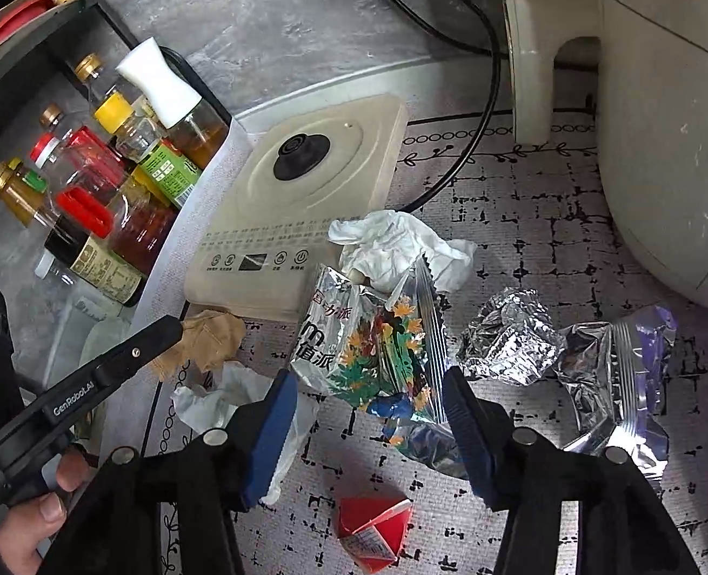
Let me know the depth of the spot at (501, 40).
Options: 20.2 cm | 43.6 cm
20.2 cm
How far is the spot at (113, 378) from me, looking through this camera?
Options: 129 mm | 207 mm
129 mm
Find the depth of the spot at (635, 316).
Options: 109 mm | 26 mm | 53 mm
109 mm
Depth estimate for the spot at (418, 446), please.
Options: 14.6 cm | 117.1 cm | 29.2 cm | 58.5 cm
14.6 cm
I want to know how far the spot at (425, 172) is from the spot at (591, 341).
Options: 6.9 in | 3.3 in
6.9 in
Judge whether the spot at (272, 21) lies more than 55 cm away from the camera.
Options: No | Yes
No
